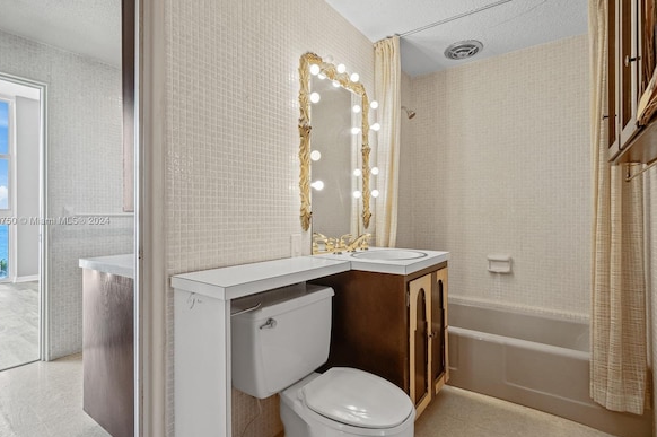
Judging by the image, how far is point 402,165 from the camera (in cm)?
316

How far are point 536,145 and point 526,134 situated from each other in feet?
0.36

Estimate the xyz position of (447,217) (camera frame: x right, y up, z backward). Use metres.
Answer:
(1.02, 0.01, -3.11)

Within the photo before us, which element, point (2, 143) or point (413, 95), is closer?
point (2, 143)

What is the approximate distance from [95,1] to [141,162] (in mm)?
738

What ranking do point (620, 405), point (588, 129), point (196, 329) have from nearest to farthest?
point (196, 329)
point (620, 405)
point (588, 129)

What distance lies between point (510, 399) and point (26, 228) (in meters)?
2.53

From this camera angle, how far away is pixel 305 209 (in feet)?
6.66

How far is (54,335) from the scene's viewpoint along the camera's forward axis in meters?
1.46

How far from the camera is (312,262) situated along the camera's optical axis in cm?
174

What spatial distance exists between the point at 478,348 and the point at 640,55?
1700mm

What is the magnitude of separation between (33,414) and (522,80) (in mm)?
3487

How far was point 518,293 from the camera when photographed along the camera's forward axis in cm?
279

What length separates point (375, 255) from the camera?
7.16ft

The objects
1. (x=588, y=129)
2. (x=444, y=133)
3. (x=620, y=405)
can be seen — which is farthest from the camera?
(x=444, y=133)

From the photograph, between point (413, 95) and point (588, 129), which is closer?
point (588, 129)

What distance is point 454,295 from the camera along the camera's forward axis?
2990 mm

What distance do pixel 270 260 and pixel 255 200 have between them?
0.31 meters

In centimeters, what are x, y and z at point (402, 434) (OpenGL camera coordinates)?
(26, -75, -126)

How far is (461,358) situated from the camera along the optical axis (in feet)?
7.38

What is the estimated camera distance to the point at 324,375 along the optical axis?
156 centimetres

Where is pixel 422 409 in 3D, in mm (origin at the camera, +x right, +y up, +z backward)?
(486, -983, -1862)

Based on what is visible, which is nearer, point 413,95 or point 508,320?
point 508,320
